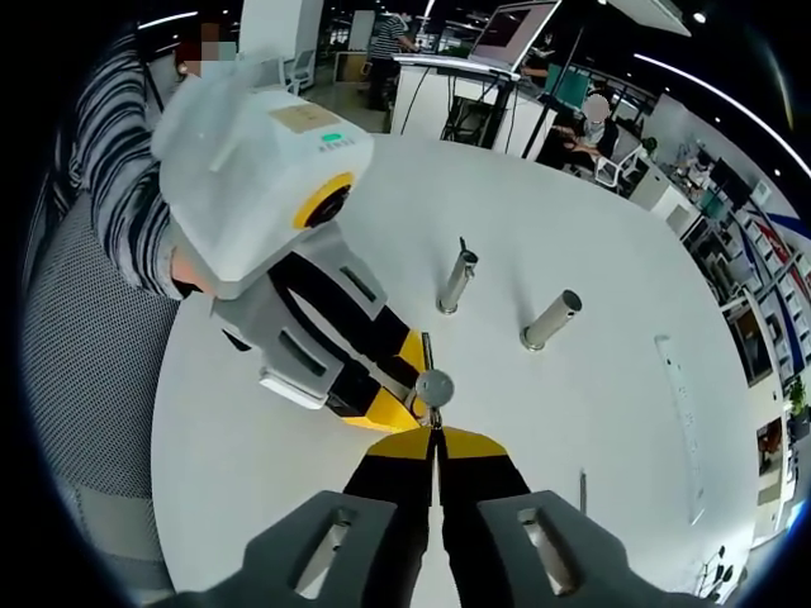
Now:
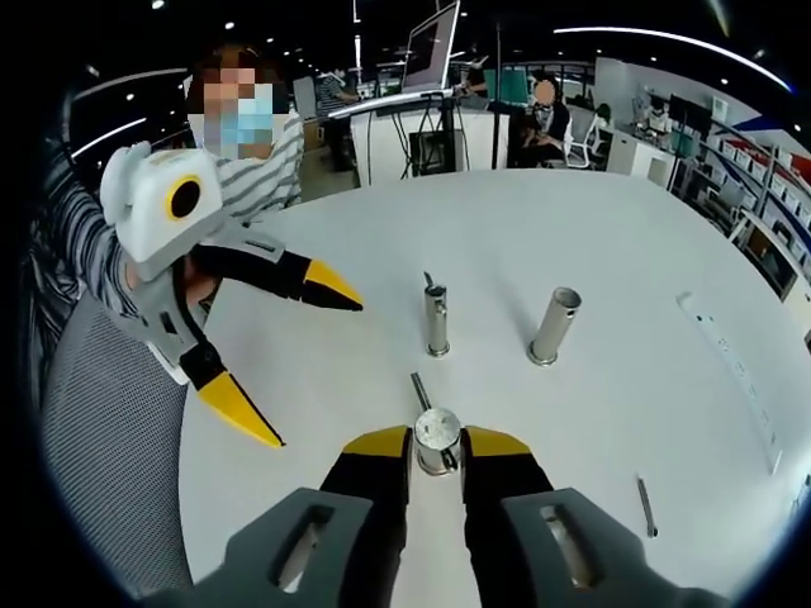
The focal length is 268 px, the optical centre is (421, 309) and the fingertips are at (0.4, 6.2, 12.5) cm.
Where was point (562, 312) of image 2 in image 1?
[564, 311]
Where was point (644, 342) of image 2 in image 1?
[619, 363]
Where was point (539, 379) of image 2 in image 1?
[523, 362]
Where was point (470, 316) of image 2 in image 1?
[481, 286]
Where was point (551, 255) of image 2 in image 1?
[563, 257]
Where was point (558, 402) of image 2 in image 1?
[534, 386]
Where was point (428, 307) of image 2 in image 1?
[457, 269]
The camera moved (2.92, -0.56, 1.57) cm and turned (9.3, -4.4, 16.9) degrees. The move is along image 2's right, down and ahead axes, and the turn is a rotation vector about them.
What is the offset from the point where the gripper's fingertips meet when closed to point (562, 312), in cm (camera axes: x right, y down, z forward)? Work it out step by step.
Same point in image 1: (564, 311)
Lens distortion: too large to triangulate
Depth ≈ 15.2 cm
Right of the camera ≈ 8.8 cm
Down from the camera ≈ 0.2 cm
Offset = (right, down, depth) − fingertips = (8.8, 0.2, 15.2) − (0.4, 6.2, 12.5) = (8.4, -6.0, 2.7) cm
Between the fingers? no
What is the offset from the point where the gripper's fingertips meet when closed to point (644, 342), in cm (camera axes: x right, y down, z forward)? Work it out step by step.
Same point in image 1: (619, 363)
Lens distortion: too large to triangulate
Depth ≈ 19.1 cm
Right of the camera ≈ 21.5 cm
Down from the camera ≈ 3.2 cm
Offset = (right, down, depth) − fingertips = (21.5, 3.2, 19.1) − (0.4, 6.2, 12.5) = (21.1, -3.0, 6.6) cm
Between the fingers? no
